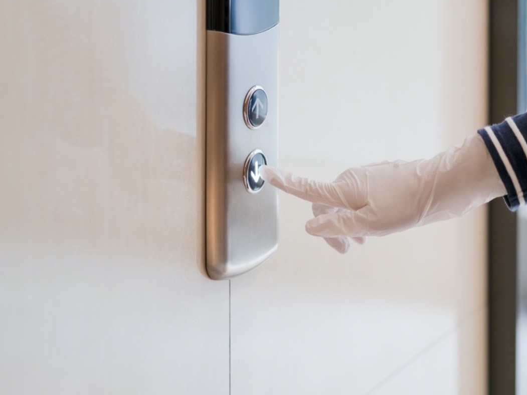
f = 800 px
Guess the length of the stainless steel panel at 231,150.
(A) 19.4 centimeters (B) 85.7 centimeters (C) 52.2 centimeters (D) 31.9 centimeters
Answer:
A
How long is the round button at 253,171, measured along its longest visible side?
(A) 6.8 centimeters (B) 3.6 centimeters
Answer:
B
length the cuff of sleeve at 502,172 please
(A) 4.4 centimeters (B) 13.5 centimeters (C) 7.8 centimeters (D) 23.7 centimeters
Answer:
C
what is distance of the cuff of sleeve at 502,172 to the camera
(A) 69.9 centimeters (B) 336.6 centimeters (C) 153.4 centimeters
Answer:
A
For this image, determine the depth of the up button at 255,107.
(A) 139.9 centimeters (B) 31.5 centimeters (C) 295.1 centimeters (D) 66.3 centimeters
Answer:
D
